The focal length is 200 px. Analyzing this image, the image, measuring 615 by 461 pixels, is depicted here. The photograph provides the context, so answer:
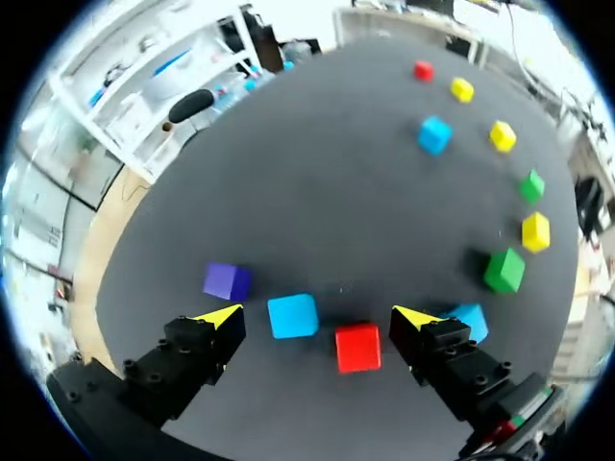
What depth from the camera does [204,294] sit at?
17.8 cm

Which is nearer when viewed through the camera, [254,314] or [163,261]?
[254,314]

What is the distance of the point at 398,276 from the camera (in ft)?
0.52

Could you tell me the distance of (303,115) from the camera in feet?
0.81

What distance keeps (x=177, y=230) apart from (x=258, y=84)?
118.7 centimetres

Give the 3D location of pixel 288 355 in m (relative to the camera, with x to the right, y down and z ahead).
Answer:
(-0.024, 0.103, 0.149)

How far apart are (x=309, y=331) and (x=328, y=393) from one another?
2.77 inches

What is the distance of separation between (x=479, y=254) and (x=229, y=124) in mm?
379

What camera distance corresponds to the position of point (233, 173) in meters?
0.23

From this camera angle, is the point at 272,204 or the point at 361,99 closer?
the point at 272,204

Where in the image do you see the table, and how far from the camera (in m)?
(317, 192), 0.198 m

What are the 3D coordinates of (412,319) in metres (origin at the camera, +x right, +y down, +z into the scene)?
(0.044, 0.039, 0.080)

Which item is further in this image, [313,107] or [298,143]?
[313,107]

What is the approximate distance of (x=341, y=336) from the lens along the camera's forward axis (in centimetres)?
12.4

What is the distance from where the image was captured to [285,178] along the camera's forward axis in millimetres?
210

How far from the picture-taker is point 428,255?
161mm

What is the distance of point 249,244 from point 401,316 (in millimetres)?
151

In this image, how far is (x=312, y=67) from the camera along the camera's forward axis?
31.2 cm
